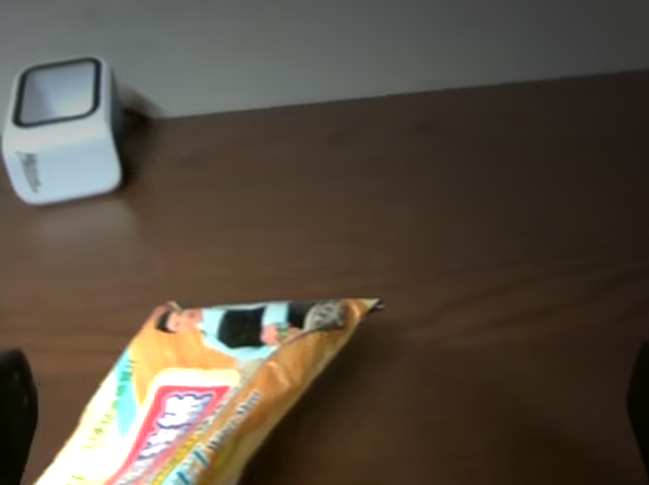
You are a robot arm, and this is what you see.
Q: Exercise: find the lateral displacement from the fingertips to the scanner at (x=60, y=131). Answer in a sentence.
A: The lateral move that lines the hand up with the scanner at (x=60, y=131) is 208 millimetres to the left.
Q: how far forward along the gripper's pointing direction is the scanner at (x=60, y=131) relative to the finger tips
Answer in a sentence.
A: Counting only the direction the gripper points, the scanner at (x=60, y=131) is ahead of the jaw tips by 364 millimetres.
